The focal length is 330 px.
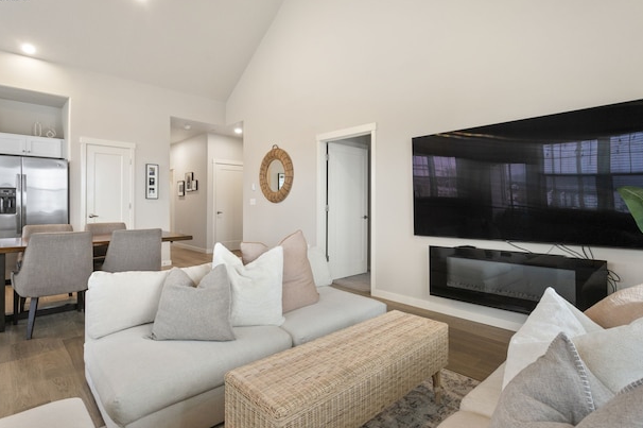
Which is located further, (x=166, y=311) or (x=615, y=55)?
(x=615, y=55)

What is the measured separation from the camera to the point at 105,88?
209 inches

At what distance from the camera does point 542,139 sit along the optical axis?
9.02 ft

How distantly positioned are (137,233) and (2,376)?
4.48ft

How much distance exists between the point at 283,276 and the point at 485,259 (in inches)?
75.6

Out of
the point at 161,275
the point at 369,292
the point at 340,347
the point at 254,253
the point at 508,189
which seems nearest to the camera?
the point at 340,347

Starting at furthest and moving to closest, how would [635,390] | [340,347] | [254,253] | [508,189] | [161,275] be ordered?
1. [508,189]
2. [254,253]
3. [161,275]
4. [340,347]
5. [635,390]

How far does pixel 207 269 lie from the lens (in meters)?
2.15

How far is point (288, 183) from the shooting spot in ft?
16.9

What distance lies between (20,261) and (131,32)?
3.47m

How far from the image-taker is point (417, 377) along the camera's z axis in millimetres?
1694

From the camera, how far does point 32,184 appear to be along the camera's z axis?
186 inches

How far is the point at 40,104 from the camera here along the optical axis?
5417 millimetres

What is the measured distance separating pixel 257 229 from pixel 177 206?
384cm

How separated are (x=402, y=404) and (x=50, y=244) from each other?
9.52 ft

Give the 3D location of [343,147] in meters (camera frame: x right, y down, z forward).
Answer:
(0.32, -1.00, 4.97)

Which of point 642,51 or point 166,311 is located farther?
point 642,51

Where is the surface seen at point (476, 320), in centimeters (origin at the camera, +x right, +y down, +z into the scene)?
(151, 103, 326)

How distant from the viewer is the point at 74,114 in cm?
502

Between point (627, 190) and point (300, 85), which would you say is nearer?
point (627, 190)

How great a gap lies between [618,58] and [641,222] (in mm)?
1257

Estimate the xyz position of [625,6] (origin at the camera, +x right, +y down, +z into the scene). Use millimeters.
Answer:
(2205, -1502, 2431)

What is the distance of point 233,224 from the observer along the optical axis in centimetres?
803
